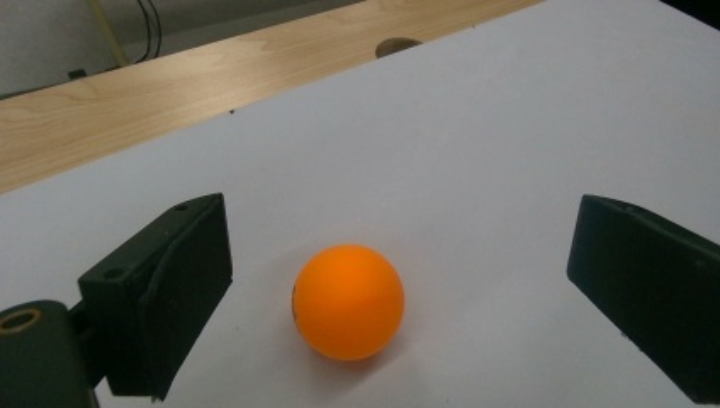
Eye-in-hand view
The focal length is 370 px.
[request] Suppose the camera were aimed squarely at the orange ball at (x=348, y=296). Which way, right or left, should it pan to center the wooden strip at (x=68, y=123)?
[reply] Left
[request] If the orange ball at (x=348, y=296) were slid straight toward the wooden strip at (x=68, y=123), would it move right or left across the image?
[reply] Left
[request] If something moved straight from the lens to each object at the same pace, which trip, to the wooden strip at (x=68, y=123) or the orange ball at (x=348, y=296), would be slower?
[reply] The wooden strip
